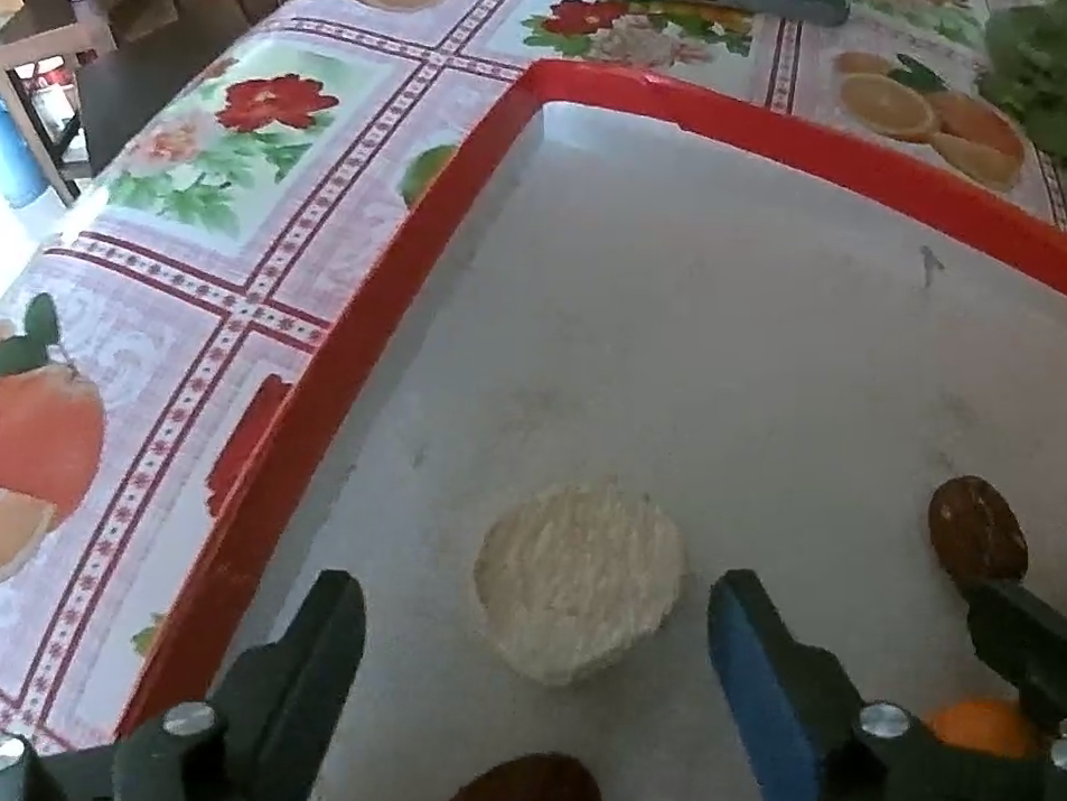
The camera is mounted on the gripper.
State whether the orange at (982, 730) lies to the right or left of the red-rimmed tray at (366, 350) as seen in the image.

Right.

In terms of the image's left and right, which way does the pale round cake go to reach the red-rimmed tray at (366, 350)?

Left.

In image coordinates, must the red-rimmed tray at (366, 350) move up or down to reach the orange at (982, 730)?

Down.

